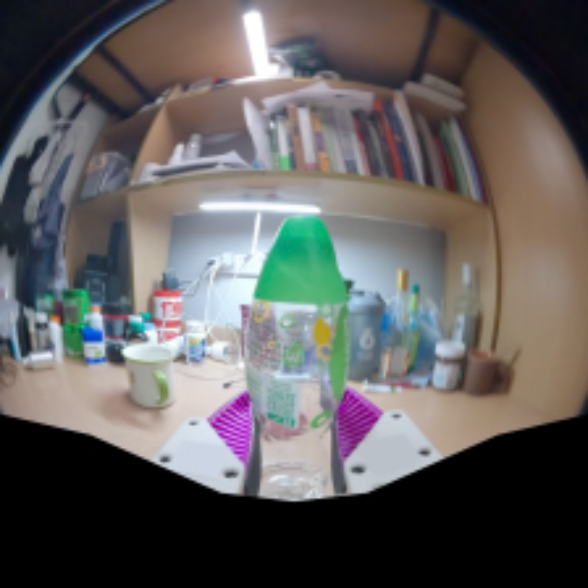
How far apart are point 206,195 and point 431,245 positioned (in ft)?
2.56

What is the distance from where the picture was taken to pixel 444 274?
27.22 inches

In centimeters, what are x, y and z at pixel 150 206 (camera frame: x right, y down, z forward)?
(-45.0, -27.2, 58.1)

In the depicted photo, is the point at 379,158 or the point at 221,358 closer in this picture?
the point at 379,158

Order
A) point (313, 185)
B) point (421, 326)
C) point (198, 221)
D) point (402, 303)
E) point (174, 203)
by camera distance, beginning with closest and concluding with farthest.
point (313, 185)
point (402, 303)
point (421, 326)
point (174, 203)
point (198, 221)

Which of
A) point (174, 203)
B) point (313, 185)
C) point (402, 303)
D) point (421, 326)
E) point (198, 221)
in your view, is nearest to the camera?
point (313, 185)

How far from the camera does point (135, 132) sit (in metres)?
0.56

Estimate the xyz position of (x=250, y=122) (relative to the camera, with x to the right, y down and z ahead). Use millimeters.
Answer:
(-114, -451, 473)

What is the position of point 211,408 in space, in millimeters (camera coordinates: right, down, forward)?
(-141, 197, 338)

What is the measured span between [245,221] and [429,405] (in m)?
0.76

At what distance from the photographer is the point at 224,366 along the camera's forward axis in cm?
55.9

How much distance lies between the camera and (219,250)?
0.77 meters

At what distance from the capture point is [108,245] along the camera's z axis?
0.75 meters

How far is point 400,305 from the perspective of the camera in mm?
511

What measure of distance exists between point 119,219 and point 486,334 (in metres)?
1.33

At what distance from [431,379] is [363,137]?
63.1cm

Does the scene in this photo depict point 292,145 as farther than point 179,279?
No

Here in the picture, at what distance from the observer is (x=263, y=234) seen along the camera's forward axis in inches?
31.35

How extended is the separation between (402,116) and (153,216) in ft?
2.58

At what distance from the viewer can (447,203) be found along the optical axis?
44.0 cm

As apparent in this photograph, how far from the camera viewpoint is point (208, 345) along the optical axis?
0.65m

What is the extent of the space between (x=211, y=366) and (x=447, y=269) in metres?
0.81

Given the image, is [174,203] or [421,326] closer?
[421,326]
